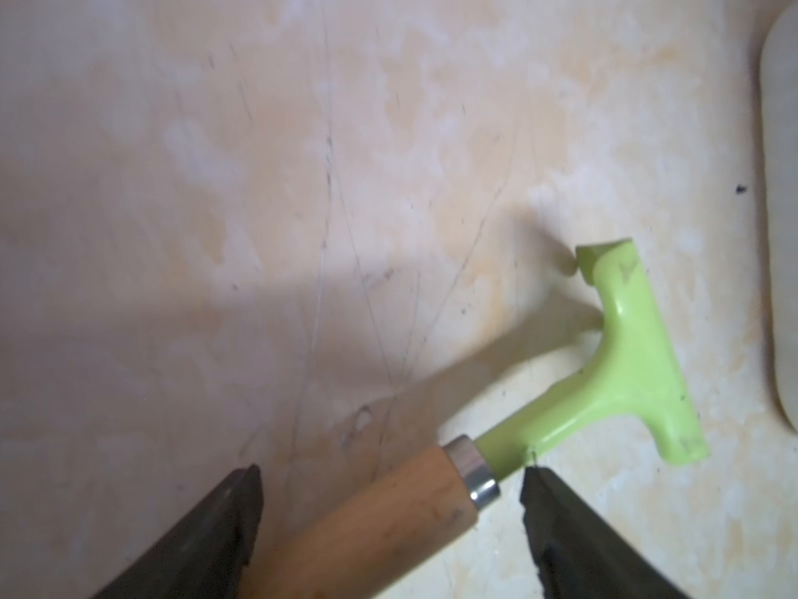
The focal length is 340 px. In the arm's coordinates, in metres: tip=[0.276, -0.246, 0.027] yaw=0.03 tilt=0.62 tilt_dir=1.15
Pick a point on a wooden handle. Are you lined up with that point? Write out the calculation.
Wooden handle: pixel (385, 525)
Spot straight below the gripper: (390, 486)
Error right in the picture ≈ -0.002 m
Error up in the picture ≈ -0.007 m
Picture right, in the arm's axes = (cos(yaw), sin(yaw)) = (cos(0.03), sin(0.03)) = (1.000, 0.030)
Picture up, in the arm's axes = (-sin(yaw), cos(yaw)) = (-0.030, 1.000)
Move = error right × picture right + error up × picture up = -0.002 × (1.000, 0.030) + (-0.007) × (-0.030, 1.000) = (-0.002, -0.007) m
New position = tip + move = (0.276, -0.246) + (-0.002, -0.007) = (0.274, -0.253) m
Length of the move = √((-0.002)² + (-0.007)²) = 0.007 m
Lined up (within 0.02 m)? 0.007 < 0.02, so yes
